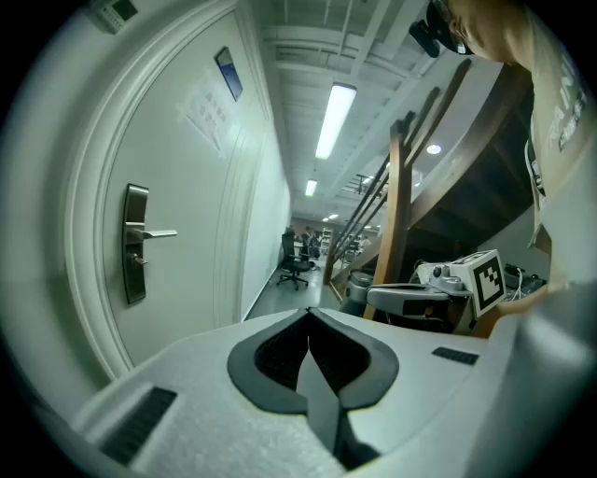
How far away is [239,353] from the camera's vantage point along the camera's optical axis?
0.171 ft

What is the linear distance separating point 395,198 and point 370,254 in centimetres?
84.3

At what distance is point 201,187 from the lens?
1.739 ft

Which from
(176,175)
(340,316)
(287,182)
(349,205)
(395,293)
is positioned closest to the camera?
(340,316)

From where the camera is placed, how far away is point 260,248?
1.773 metres

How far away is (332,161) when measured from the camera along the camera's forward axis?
8.459ft

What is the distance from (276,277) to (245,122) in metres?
2.791

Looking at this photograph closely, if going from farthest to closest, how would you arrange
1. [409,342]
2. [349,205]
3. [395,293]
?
[349,205] > [395,293] > [409,342]

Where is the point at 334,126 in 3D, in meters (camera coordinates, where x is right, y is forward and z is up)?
(0.342, 1.246, 1.204)

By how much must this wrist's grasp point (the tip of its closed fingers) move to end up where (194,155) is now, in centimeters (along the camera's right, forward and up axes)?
(-43.9, 32.6, 39.1)

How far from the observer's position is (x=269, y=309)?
180.3 centimetres

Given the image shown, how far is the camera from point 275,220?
96.97 inches

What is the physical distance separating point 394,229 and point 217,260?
1.314m

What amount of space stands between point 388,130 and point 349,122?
52.0 cm

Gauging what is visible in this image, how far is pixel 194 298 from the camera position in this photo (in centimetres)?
57.5

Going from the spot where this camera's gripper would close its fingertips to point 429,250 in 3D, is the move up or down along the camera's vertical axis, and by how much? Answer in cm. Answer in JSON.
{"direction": "down", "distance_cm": 6.8}

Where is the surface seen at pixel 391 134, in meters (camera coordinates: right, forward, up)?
(0.919, 1.114, 1.082)

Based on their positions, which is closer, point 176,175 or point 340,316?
point 340,316

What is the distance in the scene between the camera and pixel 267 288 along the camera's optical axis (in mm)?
2380

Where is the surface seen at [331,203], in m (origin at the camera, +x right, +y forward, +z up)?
(0.792, 3.683, 0.959)

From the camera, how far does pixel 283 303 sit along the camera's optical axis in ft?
6.627

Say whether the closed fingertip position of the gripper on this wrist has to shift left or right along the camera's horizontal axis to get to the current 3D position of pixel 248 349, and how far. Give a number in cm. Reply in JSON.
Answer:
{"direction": "left", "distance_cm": 3.4}

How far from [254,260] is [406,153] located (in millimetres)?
1895

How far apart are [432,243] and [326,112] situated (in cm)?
166.6

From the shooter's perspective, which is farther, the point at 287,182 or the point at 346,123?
the point at 287,182

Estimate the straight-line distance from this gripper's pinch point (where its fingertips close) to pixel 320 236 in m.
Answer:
3.626

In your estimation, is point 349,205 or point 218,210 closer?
point 218,210
